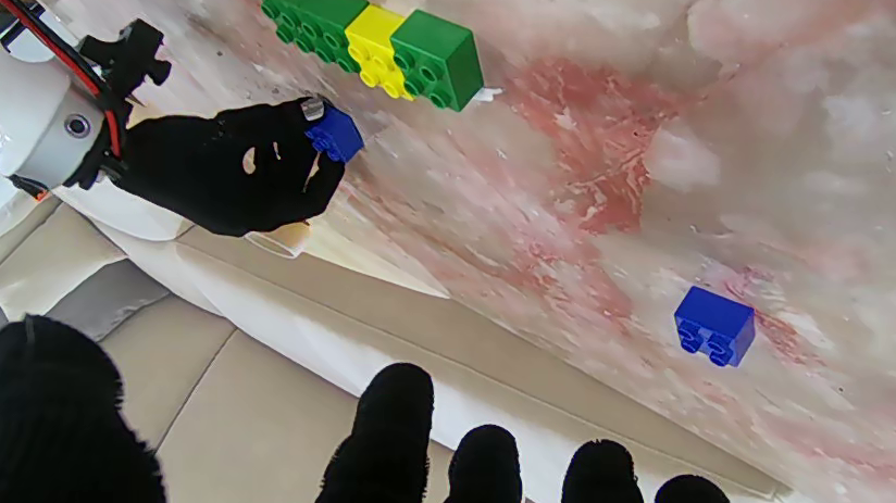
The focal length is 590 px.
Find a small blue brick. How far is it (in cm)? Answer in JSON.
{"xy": [713, 318], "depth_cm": 28.8}
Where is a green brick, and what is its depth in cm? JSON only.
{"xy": [433, 43], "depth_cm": 24.5}
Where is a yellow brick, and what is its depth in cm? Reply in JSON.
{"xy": [375, 25], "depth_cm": 26.3}
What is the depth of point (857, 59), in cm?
15.3
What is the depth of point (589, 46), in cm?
20.8
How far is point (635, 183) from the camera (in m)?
0.255
